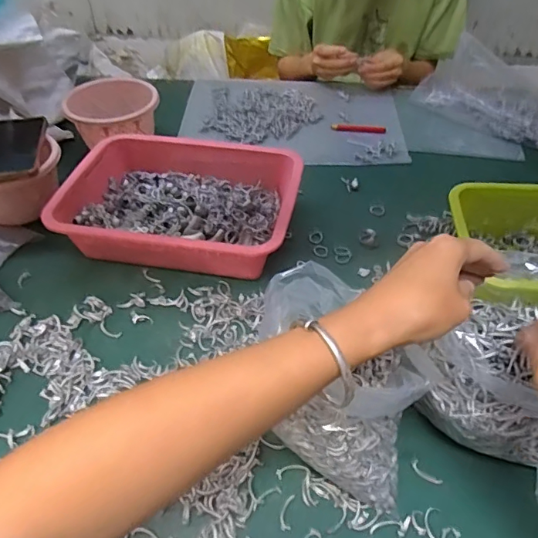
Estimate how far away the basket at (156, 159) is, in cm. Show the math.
Endpoints: (59, 186), (291, 217)
Actual span ≈ 32.4 cm
Apparent span = √((291 − 59)² + (217 − 186)²) = 234 px
Focal length ≈ 490 px
Distance = focal length × actual span / apparent span = 490 × 32.4 / 234 = 67.8 cm
